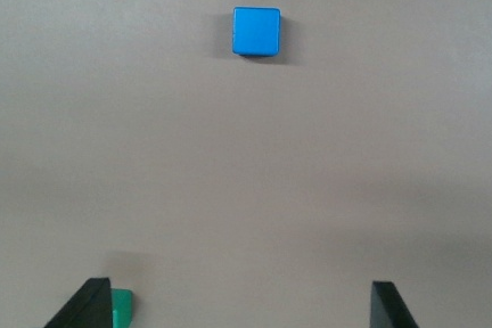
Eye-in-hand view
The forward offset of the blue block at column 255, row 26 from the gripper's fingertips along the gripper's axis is 0.332m.
